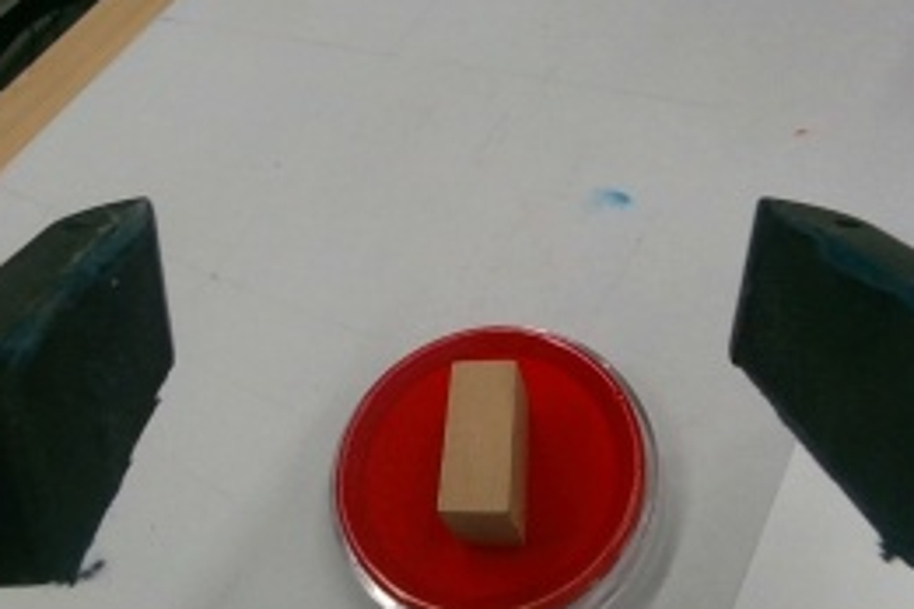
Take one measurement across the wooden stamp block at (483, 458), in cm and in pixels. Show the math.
Real size ≈ 3.8 cm
Edge pixels: (480, 540), (488, 362)
Size in pixels = sqrt((488 - 480)^2 + (540 - 362)^2) = 178 px
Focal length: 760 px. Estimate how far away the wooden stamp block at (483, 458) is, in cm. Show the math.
Depth = focal length * real size / size in pixels = 760 * 3.8 / 178 = 16.2 cm
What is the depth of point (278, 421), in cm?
22.4
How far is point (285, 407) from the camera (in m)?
0.226
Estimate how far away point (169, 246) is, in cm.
28.3
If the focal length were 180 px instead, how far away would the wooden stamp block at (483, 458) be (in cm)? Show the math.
Depth = focal length * real size / size in pixels = 180 * 3.8 / 178 = 3.8 cm
